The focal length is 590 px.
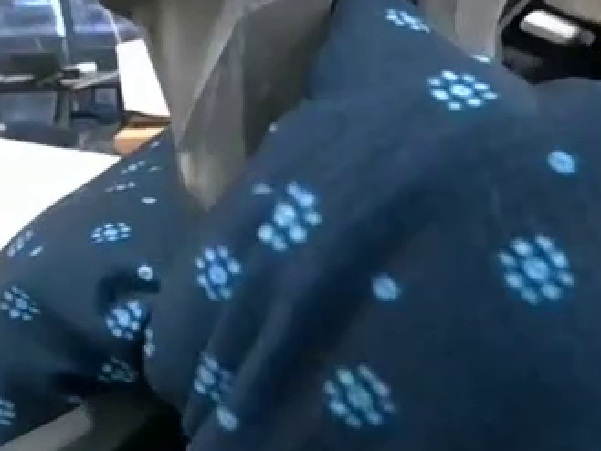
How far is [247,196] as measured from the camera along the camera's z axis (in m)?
0.069

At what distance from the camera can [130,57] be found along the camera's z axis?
2225 mm

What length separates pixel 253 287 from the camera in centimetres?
6.6

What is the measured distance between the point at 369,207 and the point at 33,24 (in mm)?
4088

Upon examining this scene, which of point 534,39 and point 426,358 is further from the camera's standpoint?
point 534,39

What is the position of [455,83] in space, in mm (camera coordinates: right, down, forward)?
(18, -16, 67)

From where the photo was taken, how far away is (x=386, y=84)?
0.225 ft

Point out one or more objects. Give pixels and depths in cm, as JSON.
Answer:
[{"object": "bunched cloth", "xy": [470, 287], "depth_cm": 6.2}]

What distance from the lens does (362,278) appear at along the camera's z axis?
63 millimetres

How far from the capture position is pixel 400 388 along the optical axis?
63mm

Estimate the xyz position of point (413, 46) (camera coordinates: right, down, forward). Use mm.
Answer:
(14, -22, 72)

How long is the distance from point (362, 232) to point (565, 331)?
0.023 metres

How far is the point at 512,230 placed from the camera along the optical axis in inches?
2.43

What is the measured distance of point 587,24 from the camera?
14.3 centimetres

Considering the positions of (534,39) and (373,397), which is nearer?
(373,397)

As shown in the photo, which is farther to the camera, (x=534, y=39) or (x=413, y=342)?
(x=534, y=39)
